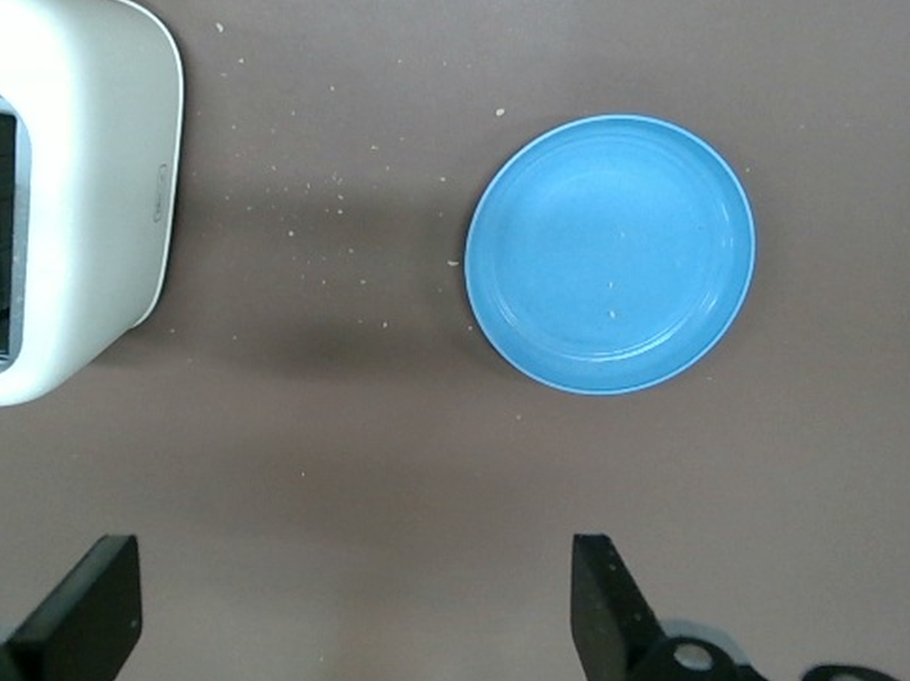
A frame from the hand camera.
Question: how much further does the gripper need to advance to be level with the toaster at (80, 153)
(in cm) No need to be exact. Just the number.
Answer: 20

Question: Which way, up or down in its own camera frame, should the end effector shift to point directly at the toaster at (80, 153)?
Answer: up

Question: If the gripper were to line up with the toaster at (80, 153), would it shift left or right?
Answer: left

